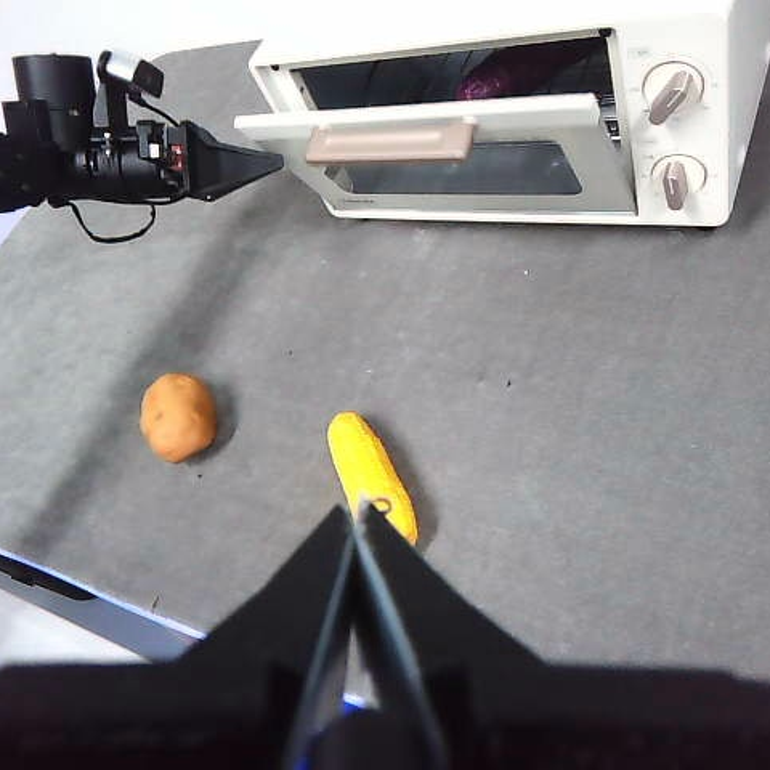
Would moving the gripper leftward in the image take it from the yellow corn cob toward the round brown potato?
Answer: yes
Ignoring the half of the frame that the round brown potato is missing from, which half remains to look at, right or left?
Answer: left
